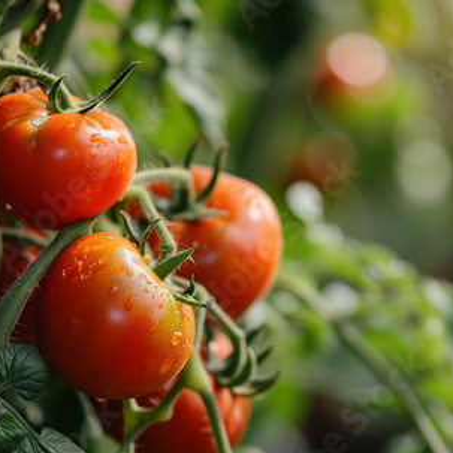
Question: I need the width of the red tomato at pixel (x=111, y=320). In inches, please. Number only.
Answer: 3

